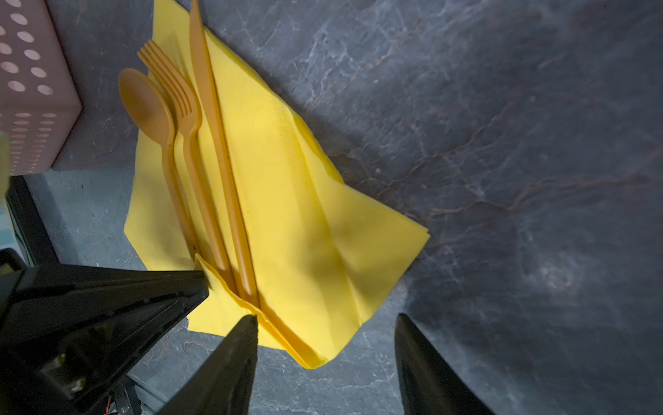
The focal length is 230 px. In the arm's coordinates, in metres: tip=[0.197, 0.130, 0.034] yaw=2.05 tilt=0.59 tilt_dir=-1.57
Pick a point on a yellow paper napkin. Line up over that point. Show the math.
Yellow paper napkin: pixel (335, 247)
Going straight down, the gripper lands at: (344, 303)
Offset right in the picture ≈ -0.004 m
Offset up in the picture ≈ 0.027 m
Picture right, in the arm's axes = (cos(yaw), sin(yaw)) = (cos(2.05), sin(2.05)) = (-0.461, 0.887)
Picture up, in the arm's axes = (-sin(yaw), cos(yaw)) = (-0.887, -0.461)
Move = offset right * picture right + offset up * picture up = -0.004 * (-0.461, 0.887) + 0.027 * (-0.887, -0.461) = (-0.022, -0.016) m
Goal = tip + move = (0.197, 0.130) + (-0.022, -0.016) = (0.175, 0.114) m
Length of the move = sqrt((-0.022)^2 + (-0.016)^2) = 0.027 m
Lined up before moving (within 0.02 m)? 0.027 >= 0.02, so no
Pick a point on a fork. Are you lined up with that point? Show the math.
Fork: pixel (178, 90)
Going straight down, the gripper lands at: (344, 303)
Offset right in the picture ≈ -0.111 m
Offset up in the picture ≈ 0.101 m
Picture right, in the arm's axes = (cos(yaw), sin(yaw)) = (cos(2.05), sin(2.05)) = (-0.461, 0.887)
Picture up, in the arm's axes = (-sin(yaw), cos(yaw)) = (-0.887, -0.461)
Move = offset right * picture right + offset up * picture up = -0.111 * (-0.461, 0.887) + 0.101 * (-0.887, -0.461) = (-0.038, -0.145) m
Goal = tip + move = (0.197, 0.130) + (-0.038, -0.145) = (0.159, -0.015) m
Length of the move = sqrt((-0.038)^2 + (-0.145)^2) = 0.150 m
Lined up (within 0.02 m)? 0.150 >= 0.02, so no
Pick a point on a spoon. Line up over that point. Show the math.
Spoon: pixel (143, 101)
Going straight down, the gripper lands at: (344, 303)
Offset right in the picture ≈ -0.139 m
Offset up in the picture ≈ 0.096 m
Picture right, in the arm's axes = (cos(yaw), sin(yaw)) = (cos(2.05), sin(2.05)) = (-0.461, 0.887)
Picture up, in the arm's axes = (-sin(yaw), cos(yaw)) = (-0.887, -0.461)
Move = offset right * picture right + offset up * picture up = -0.139 * (-0.461, 0.887) + 0.096 * (-0.887, -0.461) = (-0.021, -0.168) m
Goal = tip + move = (0.197, 0.130) + (-0.021, -0.168) = (0.176, -0.038) m
Length of the move = sqrt((-0.021)^2 + (-0.168)^2) = 0.169 m
Lined up before moving (within 0.02 m)? 0.169 >= 0.02, so no
